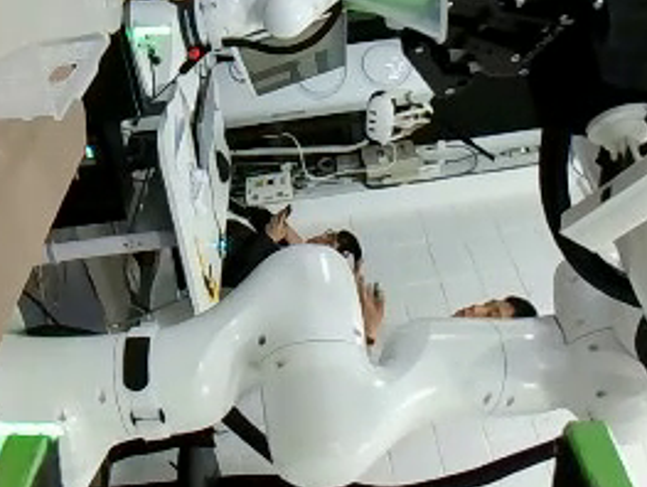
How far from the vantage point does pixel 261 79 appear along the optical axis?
11.630ft

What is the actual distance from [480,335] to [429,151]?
4.499 m

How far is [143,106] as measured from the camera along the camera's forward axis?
1936 millimetres

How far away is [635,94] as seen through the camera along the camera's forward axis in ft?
1.384

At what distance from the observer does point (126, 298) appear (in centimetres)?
426.1

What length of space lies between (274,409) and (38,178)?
0.300 m

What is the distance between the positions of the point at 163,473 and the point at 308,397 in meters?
2.523

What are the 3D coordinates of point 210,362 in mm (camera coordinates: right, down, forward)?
(-109, 116, 851)

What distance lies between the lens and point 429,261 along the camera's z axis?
4.551 metres

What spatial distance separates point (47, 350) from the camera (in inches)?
34.13

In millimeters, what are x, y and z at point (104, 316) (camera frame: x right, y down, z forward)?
(-1001, 337, 3990)

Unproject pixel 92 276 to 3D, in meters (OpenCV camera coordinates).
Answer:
(-1.004, 0.149, 3.784)

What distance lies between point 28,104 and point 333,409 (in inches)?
15.19

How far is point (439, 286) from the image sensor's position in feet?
14.281

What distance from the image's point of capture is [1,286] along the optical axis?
63.3 centimetres

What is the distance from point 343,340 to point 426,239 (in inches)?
154.92

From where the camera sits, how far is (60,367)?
853 mm

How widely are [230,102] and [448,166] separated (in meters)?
1.938
